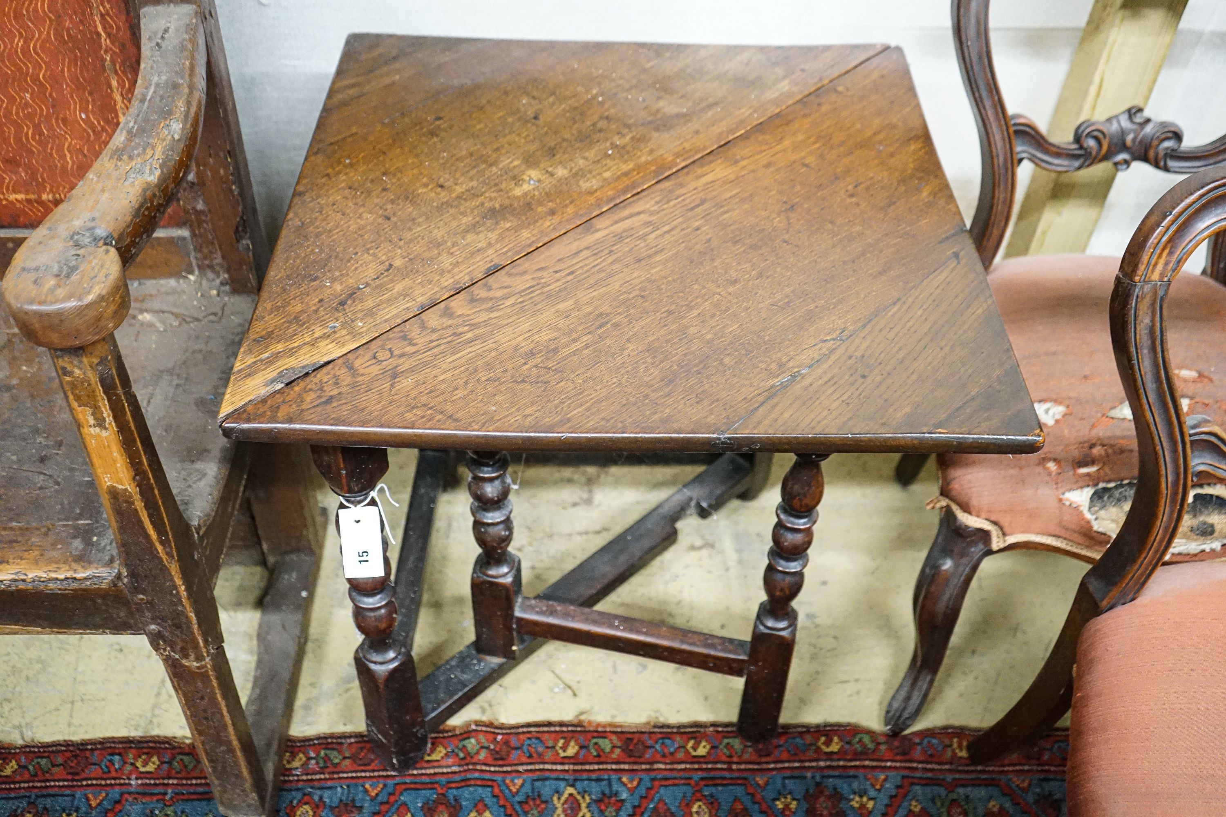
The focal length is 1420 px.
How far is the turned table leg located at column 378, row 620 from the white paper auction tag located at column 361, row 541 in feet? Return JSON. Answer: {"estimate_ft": 0.4}
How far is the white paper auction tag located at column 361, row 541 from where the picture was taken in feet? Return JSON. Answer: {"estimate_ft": 4.8}
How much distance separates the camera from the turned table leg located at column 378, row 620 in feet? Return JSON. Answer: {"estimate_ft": 5.1}
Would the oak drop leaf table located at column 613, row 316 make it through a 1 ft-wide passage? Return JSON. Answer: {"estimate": false}
